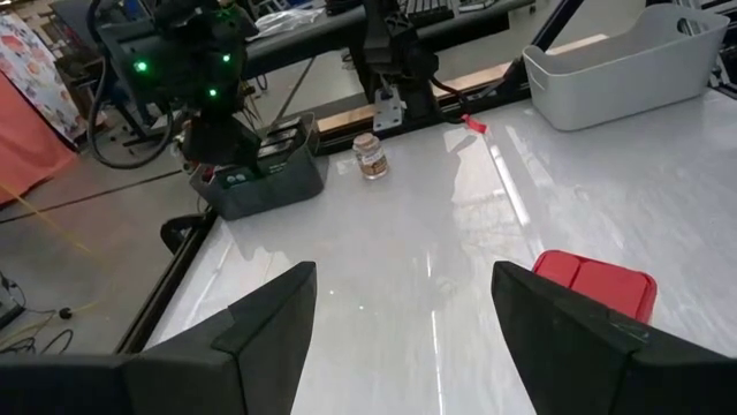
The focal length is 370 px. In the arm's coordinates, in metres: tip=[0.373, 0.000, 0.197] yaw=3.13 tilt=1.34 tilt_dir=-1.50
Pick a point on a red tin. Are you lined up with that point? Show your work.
Red tin: at (593, 284)
Spot straight below the gripper: below the image
Error right in the image ≈ 0.091 m
Error up in the image ≈ 0.080 m
Image right, in the arm's axes = (cos(yaw), sin(yaw)) = (cos(3.13), sin(3.13)) = (-1.000, 0.012)
Image up, in the arm's axes = (-sin(yaw), cos(yaw)) = (-0.012, -1.000)
Move = error right * image right + error up * image up = 0.091 * (-1.000, 0.012) + 0.080 * (-0.012, -1.000) = (-0.092, -0.079) m
Target = tip + move = (0.373, 0.000) + (-0.092, -0.079) = (0.281, -0.079) m
Length of the move = sqrt((-0.092)^2 + (-0.079)^2) = 0.121 m
Lined up (within 0.02 m)? 0.121 >= 0.02, so no
